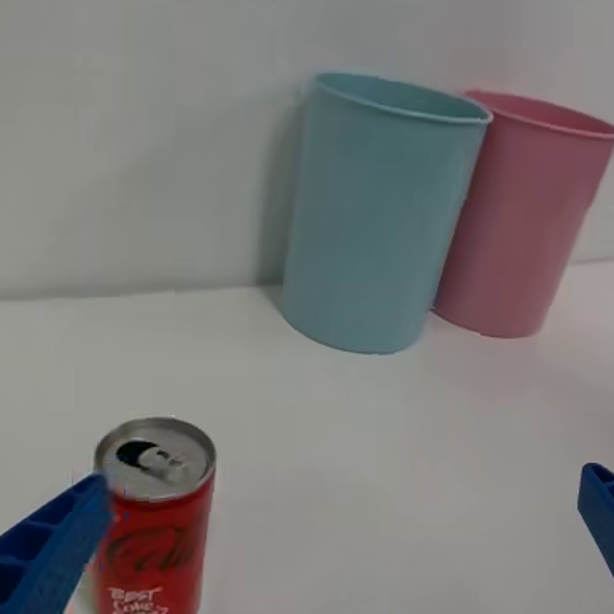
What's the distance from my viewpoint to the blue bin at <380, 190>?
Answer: 0.517 meters
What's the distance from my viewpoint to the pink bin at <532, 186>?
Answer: 0.587 meters
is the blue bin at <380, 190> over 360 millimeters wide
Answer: No
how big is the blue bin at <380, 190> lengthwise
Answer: 0.263 meters
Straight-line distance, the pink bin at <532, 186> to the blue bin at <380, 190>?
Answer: 0.162 meters
